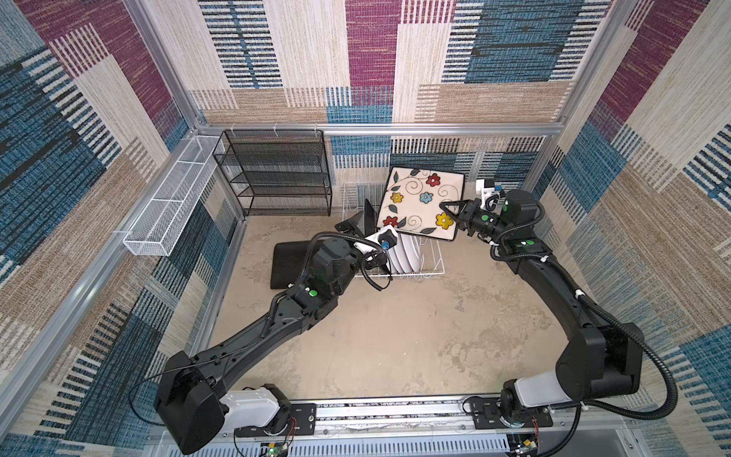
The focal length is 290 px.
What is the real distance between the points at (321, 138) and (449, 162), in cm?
49.2
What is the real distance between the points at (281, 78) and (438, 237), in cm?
64.3
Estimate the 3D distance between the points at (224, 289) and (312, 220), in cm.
41.7
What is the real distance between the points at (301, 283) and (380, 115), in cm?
64.3
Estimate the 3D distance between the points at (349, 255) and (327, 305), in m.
0.106
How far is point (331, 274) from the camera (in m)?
0.548
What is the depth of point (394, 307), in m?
0.943
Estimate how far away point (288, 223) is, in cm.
118.9
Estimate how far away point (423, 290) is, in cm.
99.4
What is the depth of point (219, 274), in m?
1.095
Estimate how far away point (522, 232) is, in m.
0.613
